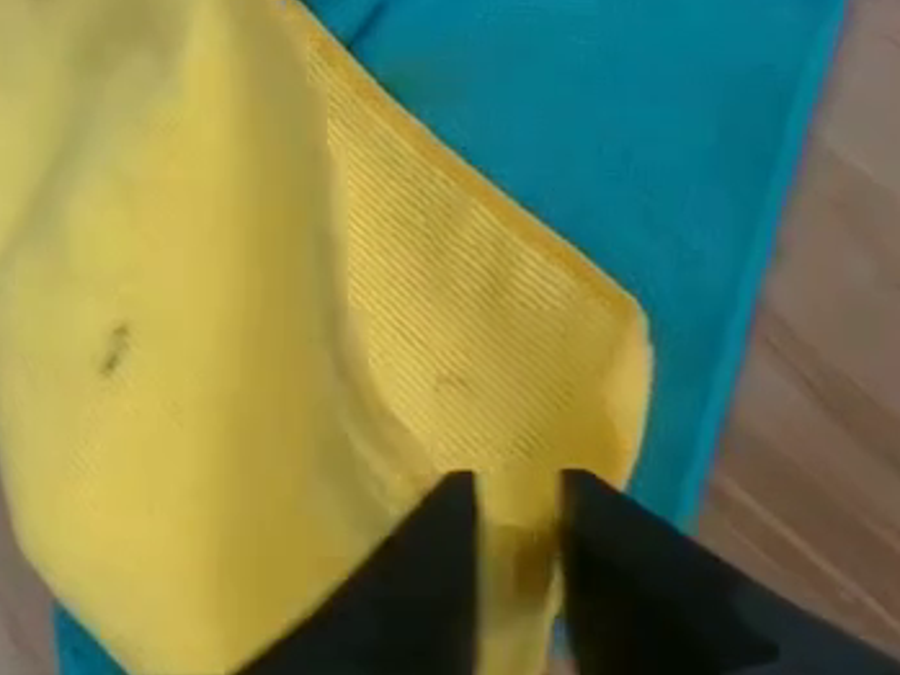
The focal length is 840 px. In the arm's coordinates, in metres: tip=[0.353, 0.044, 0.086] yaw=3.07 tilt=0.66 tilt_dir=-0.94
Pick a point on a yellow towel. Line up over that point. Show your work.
Yellow towel: pixel (416, 318)
Going straight down, the gripper lands at: (675, 491)
Gap right in the image ≈ -0.053 m
Gap up in the image ≈ 0.039 m
Image right, in the arm's axes = (cos(yaw), sin(yaw)) = (cos(3.07), sin(3.07)) = (-0.997, 0.072)
Image up, in the arm's axes = (-sin(yaw), cos(yaw)) = (-0.072, -0.997)
Move = gap right * image right + gap up * image up = -0.053 * (-0.997, 0.072) + 0.039 * (-0.072, -0.997) = (0.050, -0.043) m
Goal = tip + move = (0.353, 0.044) + (0.050, -0.043) = (0.403, 0.001) m
Distance to move = sqrt(0.050^2 + (-0.043)^2) = 0.066 m
Already lined up (within 0.02 m)? 0.066 >= 0.02, so no
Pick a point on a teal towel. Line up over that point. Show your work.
Teal towel: pixel (612, 73)
Going straight down, the gripper lands at: (675, 491)
Gap right in the image ≈ -0.011 m
Gap up in the image ≈ 0.101 m
Image right, in the arm's axes = (cos(yaw), sin(yaw)) = (cos(3.07), sin(3.07)) = (-0.997, 0.072)
Image up, in the arm's axes = (-sin(yaw), cos(yaw)) = (-0.072, -0.997)
Move = gap right * image right + gap up * image up = -0.011 * (-0.997, 0.072) + 0.101 * (-0.072, -0.997) = (0.004, -0.101) m
Goal = tip + move = (0.353, 0.044) + (0.004, -0.101) = (0.357, -0.057) m
Distance to move = sqrt(0.004^2 + (-0.101)^2) = 0.101 m
Already lined up (within 0.02 m)? 0.101 >= 0.02, so no
